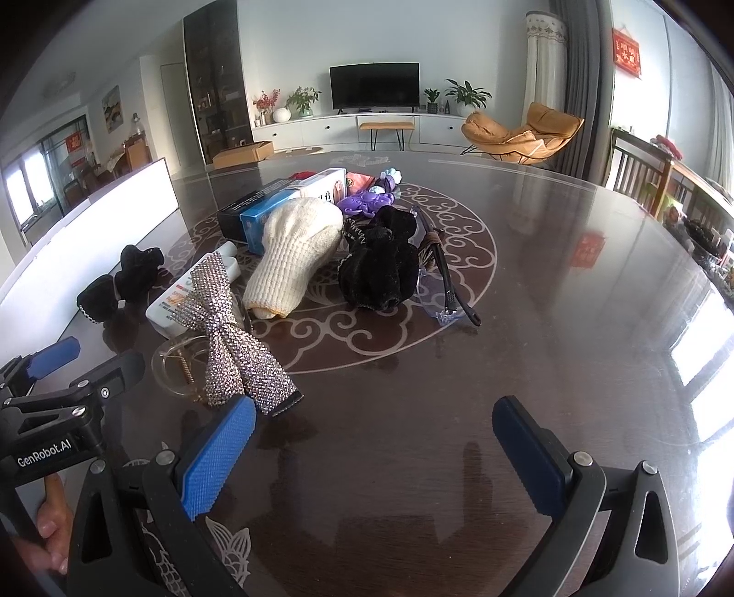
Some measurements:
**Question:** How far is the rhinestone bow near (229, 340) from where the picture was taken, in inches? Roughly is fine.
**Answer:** roughly 5 inches

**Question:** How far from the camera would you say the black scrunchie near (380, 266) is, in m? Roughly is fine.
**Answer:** roughly 0.16 metres

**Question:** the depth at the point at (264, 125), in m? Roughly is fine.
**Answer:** roughly 2.60 metres

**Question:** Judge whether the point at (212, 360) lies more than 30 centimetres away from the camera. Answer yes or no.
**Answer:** no

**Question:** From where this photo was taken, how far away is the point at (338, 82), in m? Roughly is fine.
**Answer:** roughly 2.22 metres

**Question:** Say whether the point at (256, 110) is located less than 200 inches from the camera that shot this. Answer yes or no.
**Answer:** yes

